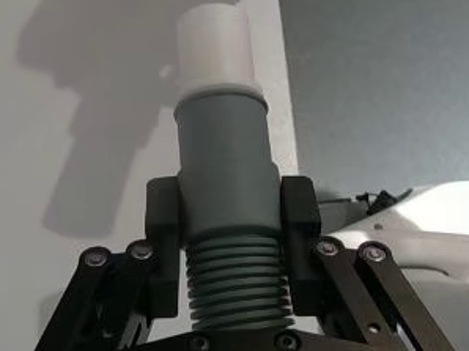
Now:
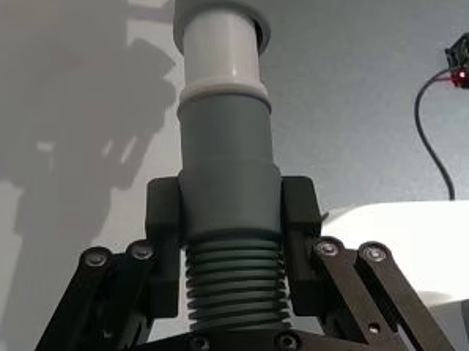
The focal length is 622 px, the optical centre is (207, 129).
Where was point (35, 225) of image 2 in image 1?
[104, 162]
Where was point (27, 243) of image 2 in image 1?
[97, 177]
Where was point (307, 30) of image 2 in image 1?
[397, 5]
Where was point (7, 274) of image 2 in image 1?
[77, 204]
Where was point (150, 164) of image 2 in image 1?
hidden
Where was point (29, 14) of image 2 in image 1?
out of view
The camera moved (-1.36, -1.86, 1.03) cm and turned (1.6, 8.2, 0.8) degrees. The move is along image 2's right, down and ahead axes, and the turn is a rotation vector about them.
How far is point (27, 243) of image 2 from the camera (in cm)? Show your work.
In image 1: (97, 177)
Lens distortion: small
Corrected for the turn = (97, 177) rotated by (-1.6, -8.2, -0.8) degrees = (3, 199)
Shift in y = 199 - 243 = -44 px
Pixels from centre = 199 - 129 = 70 px
Depth = (focal length * move down - pixels from centre * move ahead) / shift = (622 * (-1.86) - 70 * 1.03) / (-44) = (-1156.92 - 72.1) / (-44) = -1229.02 / (-44) = 27.9 cm
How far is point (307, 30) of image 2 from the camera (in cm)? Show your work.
In image 1: (397, 5)
Lens distortion: small
Corrected for the turn = (397, 5) rotated by (-1.6, -8.2, -0.8) degrees = (301, 25)
Shift in x = 301 - 307 = -6 px, too small to triangulate
Depth by eye: about 172.8 cm
